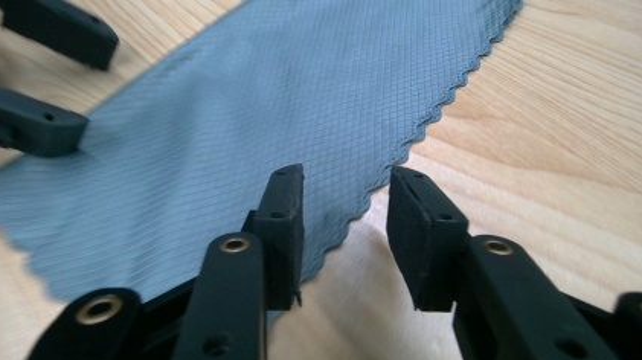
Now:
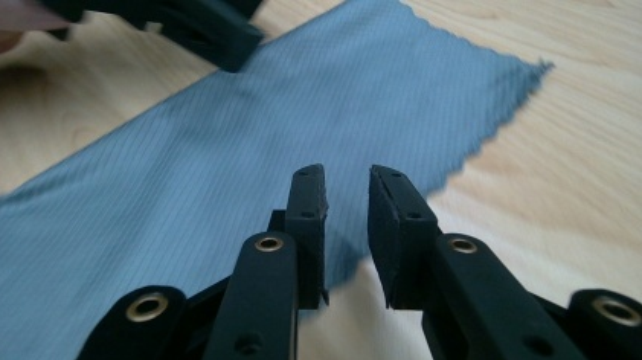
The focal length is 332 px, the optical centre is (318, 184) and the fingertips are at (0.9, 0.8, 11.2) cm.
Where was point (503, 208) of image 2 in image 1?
[477, 150]
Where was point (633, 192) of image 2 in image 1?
[602, 132]
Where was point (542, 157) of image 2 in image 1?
[514, 103]
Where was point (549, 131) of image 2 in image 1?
[520, 78]
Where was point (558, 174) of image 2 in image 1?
[530, 118]
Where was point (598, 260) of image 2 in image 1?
[569, 196]
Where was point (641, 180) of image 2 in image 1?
[608, 121]
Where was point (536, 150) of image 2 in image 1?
[507, 96]
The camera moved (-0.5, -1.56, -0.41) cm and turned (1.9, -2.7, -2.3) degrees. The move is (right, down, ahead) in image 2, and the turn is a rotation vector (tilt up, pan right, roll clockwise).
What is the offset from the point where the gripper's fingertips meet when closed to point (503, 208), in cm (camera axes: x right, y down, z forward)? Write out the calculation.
Same point in image 1: (477, 150)
Lens distortion: small
Without the rotation = (477, 150) rotated by (-1.9, 2.7, 2.3) degrees = (497, 167)
Shift in y = 167 − 208 = -41 px
Pixels from centre = 167 − 184 = -17 px
Depth = (focal length × move down − pixels from centre × move ahead) / shift = (332 × (-1.56) − (-17) × (-0.41)) / (-41) = (-517.92 − 6.97) / (-41) = -524.89 / (-41) = 12.8 cm
Right of the camera = (x − centre x) × depth / focal length = (503 − 318) × 12.8 / 332 = 7.1 cm
Down from the camera = (y − centre y) × depth / focal length = (208 − 184) × 12.8 / 332 = 0.9 cm
Offset = (right, down, depth) − fingertips = (7.1, 0.9, 12.8) − (0.9, 0.8, 11.2) = (6.2, 0.1, 1.6) cm
Between the fingers? no
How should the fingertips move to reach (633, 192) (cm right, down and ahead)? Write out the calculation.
Same point in image 1: (602, 132)
Lens distortion: small
Without the rotation = (602, 132) rotated by (-1.9, 2.7, 2.3) degrees = (631, 153)
Shift in y = 153 − 192 = -39 px
Pixels from centre = 153 − 184 = -31 px
Depth = (focal length × move down − pixels from centre × move ahead) / shift = (332 × (-1.56) − (-31) × (-0.41)) / (-39) = (-517.92 − 12.71) / (-39) = -530.63 / (-39) = 13.6 cm
Right of the camera = (x − centre x) × depth / focal length = (633 − 318) × 13.6 / 332 = 12.9 cm
Down from the camera = (y − centre y) × depth / focal length = (192 − 184) × 13.6 / 332 = 0.3 cm
Offset = (right, down, depth) − fingertips = (12.9, 0.3, 13.6) − (0.9, 0.8, 11.2) = (12.0, -0.5, 2.4) cm
Between the fingers? no
